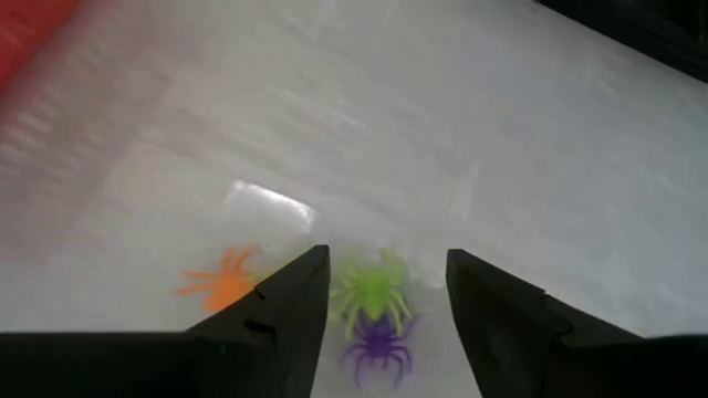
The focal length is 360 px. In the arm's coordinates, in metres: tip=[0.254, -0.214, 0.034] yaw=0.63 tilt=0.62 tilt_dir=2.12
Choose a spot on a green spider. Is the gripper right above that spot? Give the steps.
Green spider: pixel (372, 282)
Spot straight below the gripper: (382, 267)
Offset right in the picture: about -0.004 m
Offset up in the picture: about -0.006 m
Picture right, in the arm's axes = (cos(yaw), sin(yaw)) = (cos(0.63), sin(0.63)) = (0.808, 0.589)
Picture up, in the arm's axes = (-sin(yaw), cos(yaw)) = (-0.589, 0.808)
Move = offset right * picture right + offset up * picture up = -0.004 * (0.808, 0.589) + (-0.006) * (-0.589, 0.808) = (0.000, -0.007) m
Goal = tip + move = (0.254, -0.214) + (0.000, -0.007) = (0.254, -0.221) m
Distance to move = sqrt(0.000^2 + (-0.007)^2) = 0.007 m
Lined up (within 0.02 m)? 0.007 < 0.02, so yes
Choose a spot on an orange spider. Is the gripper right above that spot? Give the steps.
Orange spider: pixel (232, 285)
Spot straight below the gripper: (382, 267)
Offset right in the picture: about -0.056 m
Offset up in the picture: about -0.007 m
Picture right, in the arm's axes = (cos(yaw), sin(yaw)) = (cos(0.63), sin(0.63)) = (0.808, 0.589)
Picture up, in the arm's axes = (-sin(yaw), cos(yaw)) = (-0.589, 0.808)
Move = offset right * picture right + offset up * picture up = -0.056 * (0.808, 0.589) + (-0.007) * (-0.589, 0.808) = (-0.041, -0.039) m
Goal = tip + move = (0.254, -0.214) + (-0.041, -0.039) = (0.213, -0.253) m
Distance to move = sqrt((-0.041)^2 + (-0.039)^2) = 0.057 m
Lined up (within 0.02 m)? 0.057 >= 0.02, so no
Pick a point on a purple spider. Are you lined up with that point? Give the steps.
Purple spider: pixel (377, 336)
Spot straight below the gripper: (382, 267)
Offset right in the picture: about -0.002 m
Offset up in the picture: about -0.026 m
Picture right, in the arm's axes = (cos(yaw), sin(yaw)) = (cos(0.63), sin(0.63)) = (0.808, 0.589)
Picture up, in the arm's axes = (-sin(yaw), cos(yaw)) = (-0.589, 0.808)
Move = offset right * picture right + offset up * picture up = -0.002 * (0.808, 0.589) + (-0.026) * (-0.589, 0.808) = (0.014, -0.022) m
Goal = tip + move = (0.254, -0.214) + (0.014, -0.022) = (0.268, -0.236) m
Distance to move = sqrt(0.014^2 + (-0.022)^2) = 0.026 m
Lined up (within 0.02 m)? 0.026 >= 0.02, so no
